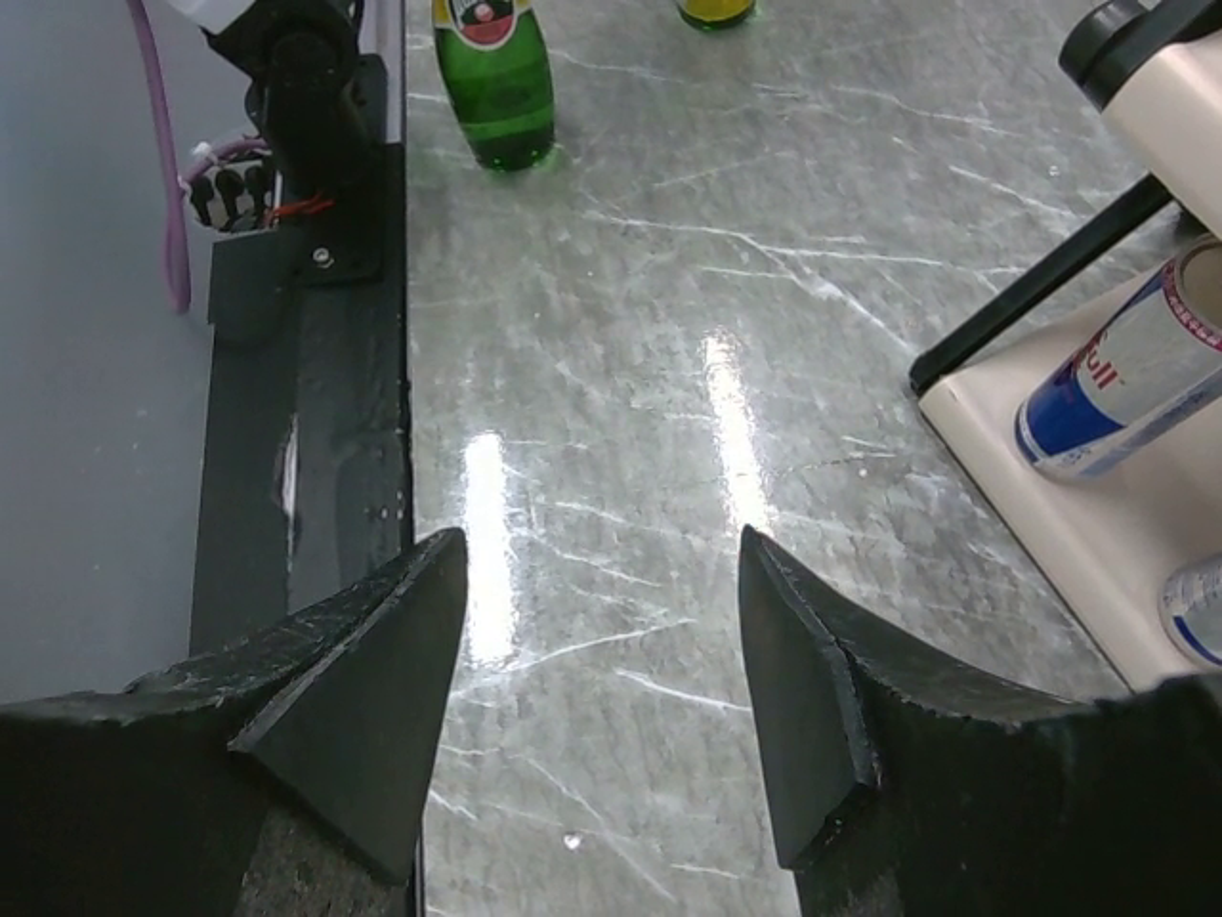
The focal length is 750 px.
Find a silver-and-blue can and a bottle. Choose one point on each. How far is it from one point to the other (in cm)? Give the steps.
Silver-and-blue can: at (1148, 371), depth: about 29.8 cm
Bottle: at (493, 65), depth: about 43.6 cm
Difference across the image: about 34.6 cm
Depth difference = 43.6 - 29.8 = 13.8 cm
Distance = sqrt(difference across the image^2 + depth difference^2) = sqrt(34.6^2 + 13.8^2) = 37.3 cm
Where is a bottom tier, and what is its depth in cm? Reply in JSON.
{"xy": [1110, 535], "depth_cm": 37.3}
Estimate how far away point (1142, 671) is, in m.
0.357
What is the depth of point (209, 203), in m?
0.513
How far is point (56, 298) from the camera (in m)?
0.490
